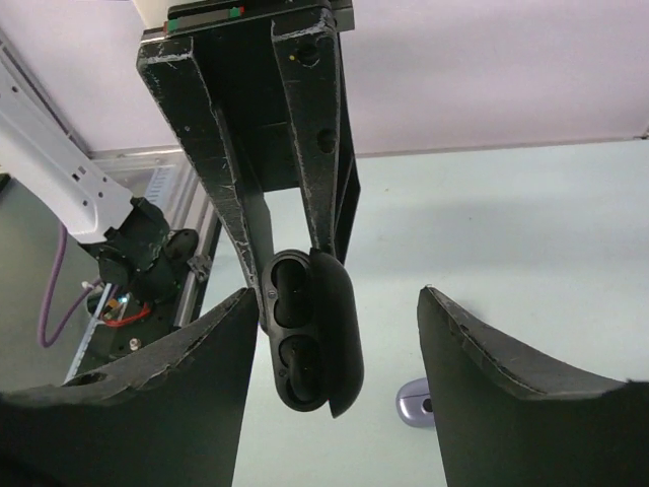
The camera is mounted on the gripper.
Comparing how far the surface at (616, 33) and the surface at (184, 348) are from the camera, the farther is the surface at (616, 33).
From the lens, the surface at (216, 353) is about 97 mm away.
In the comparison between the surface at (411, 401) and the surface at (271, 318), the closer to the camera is the surface at (271, 318).
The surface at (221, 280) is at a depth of 601 mm.
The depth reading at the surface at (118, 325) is 560 mm.
